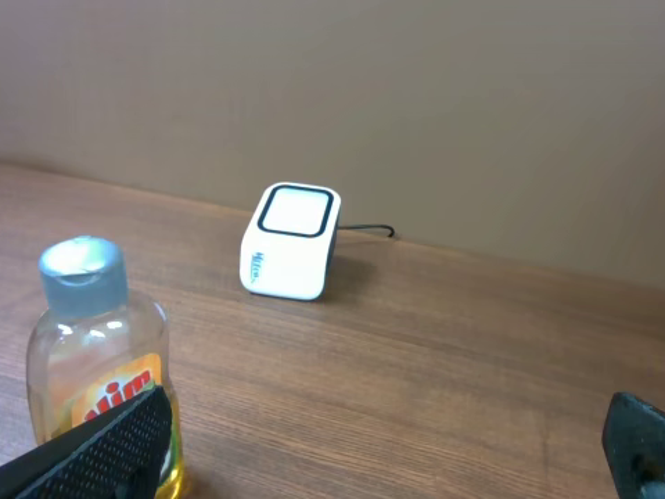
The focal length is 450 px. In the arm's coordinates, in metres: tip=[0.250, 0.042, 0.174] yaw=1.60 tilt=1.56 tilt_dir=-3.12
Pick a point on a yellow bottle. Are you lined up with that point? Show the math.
Yellow bottle: at (97, 341)
Where the gripper would land if lowered vertically: below the picture
Error right in the picture: about -0.120 m
Error up in the picture: about 0.089 m
Picture right, in the arm's axes = (cos(yaw), sin(yaw)) = (cos(1.60), sin(1.60)) = (-0.029, 1.000)
Picture up, in the arm's axes = (-sin(yaw), cos(yaw)) = (-1.000, -0.029)
Move = error right * picture right + error up * picture up = -0.120 * (-0.029, 1.000) + 0.089 * (-1.000, -0.029) = (-0.086, -0.123) m
Goal = tip + move = (0.250, 0.042) + (-0.086, -0.123) = (0.164, -0.081) m
Distance to move = sqrt((-0.086)^2 + (-0.123)^2) = 0.150 m
Lined up (within 0.02 m)? 0.150 >= 0.02, so no
